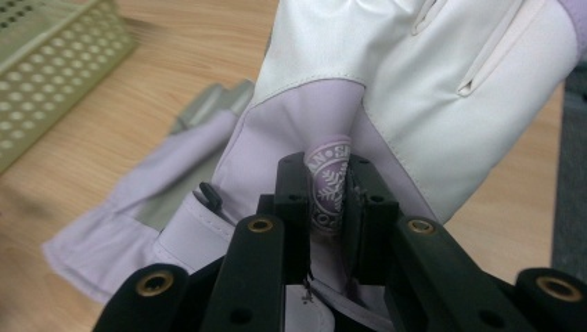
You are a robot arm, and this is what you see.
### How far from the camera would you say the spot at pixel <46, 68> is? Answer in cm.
approx. 33.7 cm

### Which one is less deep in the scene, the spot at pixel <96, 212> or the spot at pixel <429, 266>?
the spot at pixel <429, 266>

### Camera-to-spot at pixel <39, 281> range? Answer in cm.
approx. 26.4 cm

